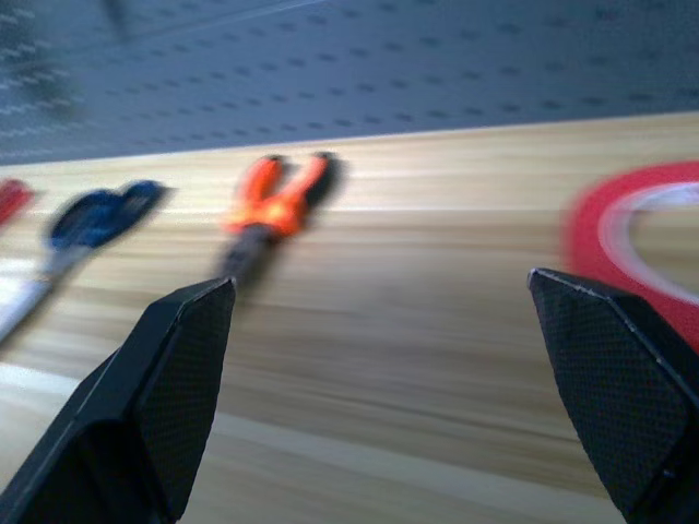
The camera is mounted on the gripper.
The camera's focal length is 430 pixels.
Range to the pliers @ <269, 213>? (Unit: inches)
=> roughly 10.6 inches
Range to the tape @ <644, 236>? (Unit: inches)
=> roughly 7.6 inches
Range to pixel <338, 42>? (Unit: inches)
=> roughly 12.0 inches
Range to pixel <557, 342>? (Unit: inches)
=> roughly 3.5 inches
